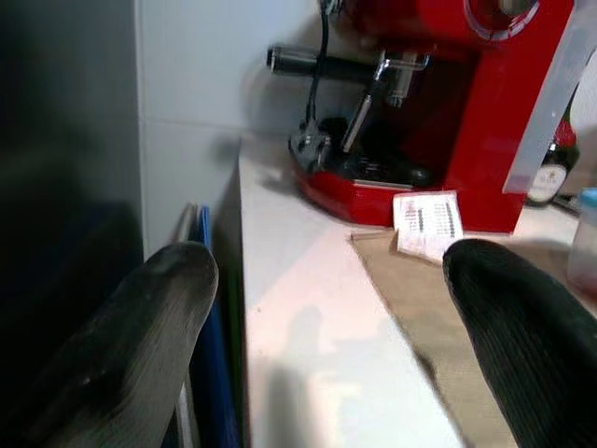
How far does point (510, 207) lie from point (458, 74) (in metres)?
0.156

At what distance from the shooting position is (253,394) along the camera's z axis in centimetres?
18.1

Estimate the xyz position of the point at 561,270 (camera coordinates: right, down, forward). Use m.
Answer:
(0.246, 0.043, 0.355)

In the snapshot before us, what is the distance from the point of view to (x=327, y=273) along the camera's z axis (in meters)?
0.294

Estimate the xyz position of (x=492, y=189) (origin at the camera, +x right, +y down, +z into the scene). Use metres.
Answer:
(0.206, -0.037, 0.404)

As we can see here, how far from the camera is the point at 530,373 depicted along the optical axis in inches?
2.69

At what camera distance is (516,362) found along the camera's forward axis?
7.2cm

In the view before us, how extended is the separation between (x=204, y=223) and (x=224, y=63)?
0.738 feet

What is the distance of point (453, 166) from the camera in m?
0.389

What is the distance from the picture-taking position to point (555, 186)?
53.9 centimetres

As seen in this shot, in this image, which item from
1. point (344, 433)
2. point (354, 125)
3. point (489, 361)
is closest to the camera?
point (489, 361)

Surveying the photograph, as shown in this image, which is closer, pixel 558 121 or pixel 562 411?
pixel 562 411

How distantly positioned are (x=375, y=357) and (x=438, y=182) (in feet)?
0.804

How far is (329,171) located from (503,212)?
0.646 ft

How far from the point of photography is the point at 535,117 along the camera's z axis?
0.379 metres

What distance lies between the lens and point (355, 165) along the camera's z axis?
0.435 m

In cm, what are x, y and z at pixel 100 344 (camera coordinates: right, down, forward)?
(-3.2, 1.9, 6.0)

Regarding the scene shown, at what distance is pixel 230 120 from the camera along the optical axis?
1.811 feet

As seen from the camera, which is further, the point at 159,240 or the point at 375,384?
the point at 159,240

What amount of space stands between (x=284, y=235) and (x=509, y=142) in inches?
9.82

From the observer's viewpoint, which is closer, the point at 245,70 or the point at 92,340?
the point at 92,340

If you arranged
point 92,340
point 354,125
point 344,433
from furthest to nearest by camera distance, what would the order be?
point 354,125 → point 344,433 → point 92,340

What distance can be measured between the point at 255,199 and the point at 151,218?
24.8cm
